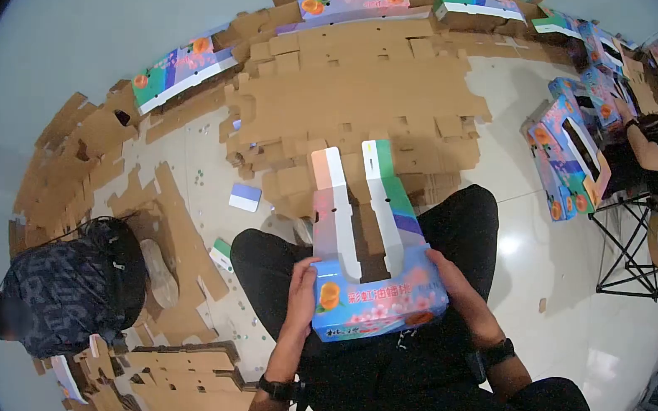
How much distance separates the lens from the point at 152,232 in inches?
33.79

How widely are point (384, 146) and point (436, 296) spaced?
17.77 inches

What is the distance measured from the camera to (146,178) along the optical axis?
91.7 cm

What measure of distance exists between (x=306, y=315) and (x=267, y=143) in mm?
551

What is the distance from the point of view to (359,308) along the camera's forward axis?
0.424 metres

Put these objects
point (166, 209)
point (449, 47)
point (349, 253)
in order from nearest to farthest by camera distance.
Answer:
point (349, 253), point (449, 47), point (166, 209)

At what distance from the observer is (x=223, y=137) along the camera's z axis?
90.9cm

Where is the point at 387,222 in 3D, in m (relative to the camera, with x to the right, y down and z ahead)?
(0.132, 0.038, 0.568)

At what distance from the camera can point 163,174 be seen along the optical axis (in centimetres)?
91.6

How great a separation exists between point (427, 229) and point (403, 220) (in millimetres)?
76

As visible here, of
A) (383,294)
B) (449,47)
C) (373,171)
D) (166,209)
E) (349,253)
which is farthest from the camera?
(166,209)

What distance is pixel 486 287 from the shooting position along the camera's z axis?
1.632 ft

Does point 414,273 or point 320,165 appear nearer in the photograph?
point 414,273

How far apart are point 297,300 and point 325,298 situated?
5.3 centimetres

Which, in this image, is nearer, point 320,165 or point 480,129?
point 320,165

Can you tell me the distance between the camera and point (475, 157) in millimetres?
771

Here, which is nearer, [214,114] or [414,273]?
[414,273]

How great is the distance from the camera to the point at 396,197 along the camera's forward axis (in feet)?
2.101

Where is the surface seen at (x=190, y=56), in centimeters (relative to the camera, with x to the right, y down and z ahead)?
(-51.9, -55.7, 73.8)

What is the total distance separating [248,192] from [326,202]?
340 millimetres

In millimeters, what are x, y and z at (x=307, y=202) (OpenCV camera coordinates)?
(-61, -10, 723)

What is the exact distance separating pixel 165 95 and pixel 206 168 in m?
0.357

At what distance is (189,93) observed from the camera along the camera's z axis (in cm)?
96.1
